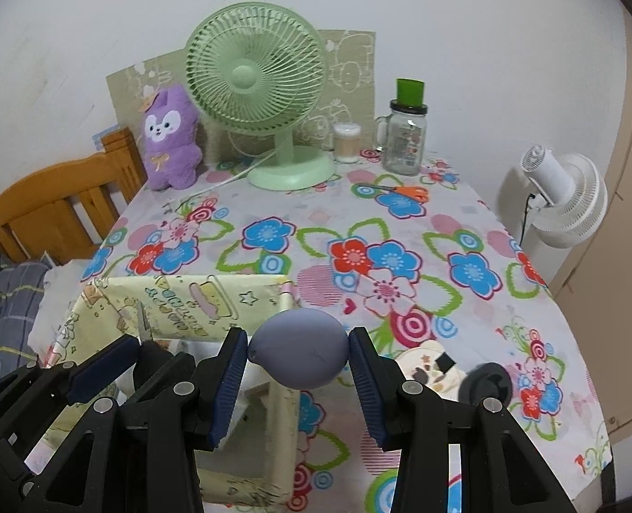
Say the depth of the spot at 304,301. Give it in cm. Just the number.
30.0
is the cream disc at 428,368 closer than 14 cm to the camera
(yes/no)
no
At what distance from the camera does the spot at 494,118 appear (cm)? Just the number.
55.6
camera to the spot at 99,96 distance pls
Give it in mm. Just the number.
420
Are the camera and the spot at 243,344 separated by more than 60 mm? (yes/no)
yes
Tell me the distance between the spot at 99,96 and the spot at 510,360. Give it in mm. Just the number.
883
